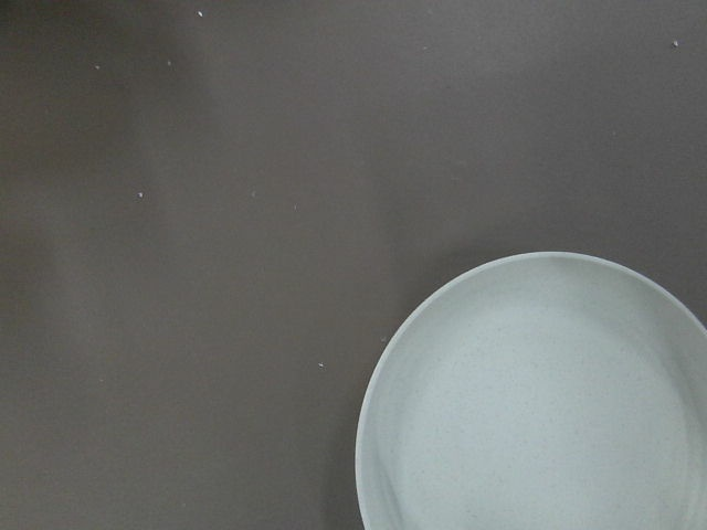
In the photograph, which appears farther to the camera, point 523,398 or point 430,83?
point 430,83

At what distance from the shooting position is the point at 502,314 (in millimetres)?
278

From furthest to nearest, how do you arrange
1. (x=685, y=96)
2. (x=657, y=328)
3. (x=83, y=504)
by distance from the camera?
(x=685, y=96), (x=657, y=328), (x=83, y=504)

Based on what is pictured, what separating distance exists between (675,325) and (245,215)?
0.771 feet

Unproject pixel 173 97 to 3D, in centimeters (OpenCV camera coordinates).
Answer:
(-10.0, -9.4, 28.4)

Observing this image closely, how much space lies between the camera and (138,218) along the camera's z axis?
0.27 meters

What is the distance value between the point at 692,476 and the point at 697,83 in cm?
22.8

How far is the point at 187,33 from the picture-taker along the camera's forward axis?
0.29 meters

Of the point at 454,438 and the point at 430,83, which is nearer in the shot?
the point at 454,438

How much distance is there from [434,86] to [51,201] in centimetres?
21.9

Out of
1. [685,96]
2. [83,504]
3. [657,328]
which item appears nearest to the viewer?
[83,504]

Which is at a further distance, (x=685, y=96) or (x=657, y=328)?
(x=685, y=96)

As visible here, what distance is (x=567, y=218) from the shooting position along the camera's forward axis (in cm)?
29.2

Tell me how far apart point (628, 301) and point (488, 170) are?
10.2 cm

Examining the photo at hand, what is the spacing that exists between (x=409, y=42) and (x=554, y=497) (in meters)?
0.26

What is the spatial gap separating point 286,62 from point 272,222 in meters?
0.09

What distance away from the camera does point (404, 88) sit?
29.5 cm

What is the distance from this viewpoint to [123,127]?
28.0cm

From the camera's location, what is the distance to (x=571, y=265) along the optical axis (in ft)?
0.87

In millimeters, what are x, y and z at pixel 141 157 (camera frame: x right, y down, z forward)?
(-115, -60, 278)

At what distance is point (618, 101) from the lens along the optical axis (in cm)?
30.3

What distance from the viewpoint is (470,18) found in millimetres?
304

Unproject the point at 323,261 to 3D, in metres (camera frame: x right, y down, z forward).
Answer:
(-0.017, -0.004, 0.278)
